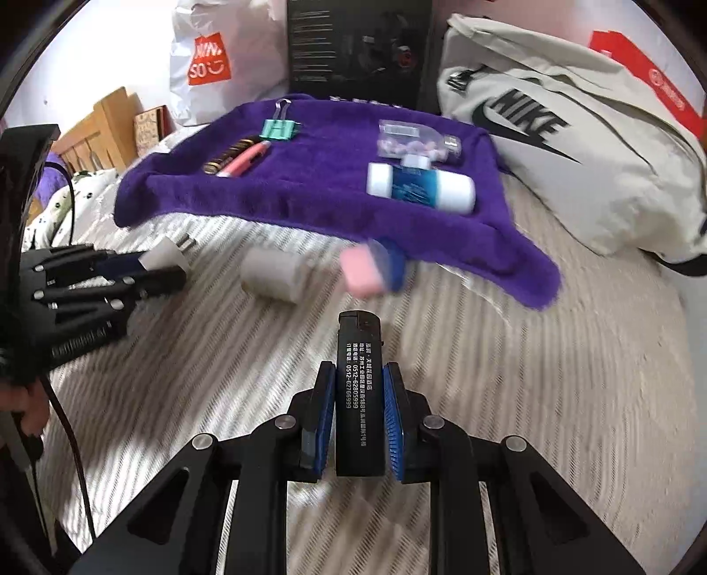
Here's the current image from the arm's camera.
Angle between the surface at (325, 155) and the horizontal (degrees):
1
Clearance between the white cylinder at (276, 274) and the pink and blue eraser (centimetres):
2
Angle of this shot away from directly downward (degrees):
36
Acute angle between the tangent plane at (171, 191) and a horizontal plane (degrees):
82
